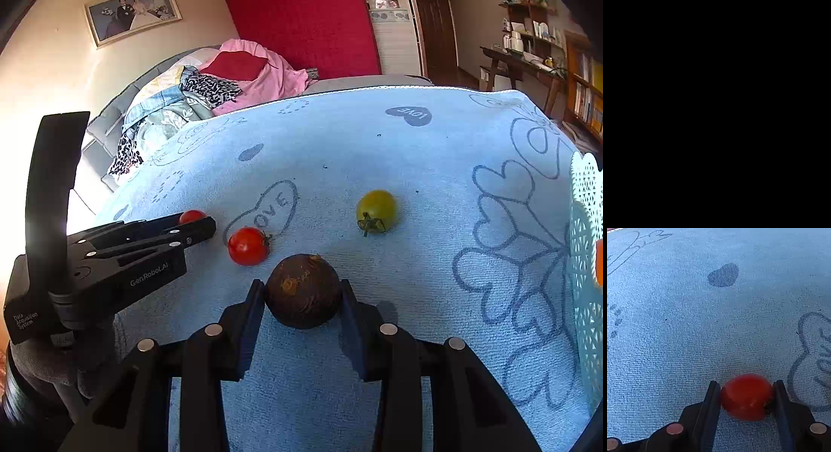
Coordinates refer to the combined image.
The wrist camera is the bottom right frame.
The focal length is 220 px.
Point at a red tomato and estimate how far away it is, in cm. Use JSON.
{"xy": [747, 396], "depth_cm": 10.7}
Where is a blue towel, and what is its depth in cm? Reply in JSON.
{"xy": [663, 324], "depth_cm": 16.8}
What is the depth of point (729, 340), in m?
0.159
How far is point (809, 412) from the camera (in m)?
0.090
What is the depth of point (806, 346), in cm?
15.6
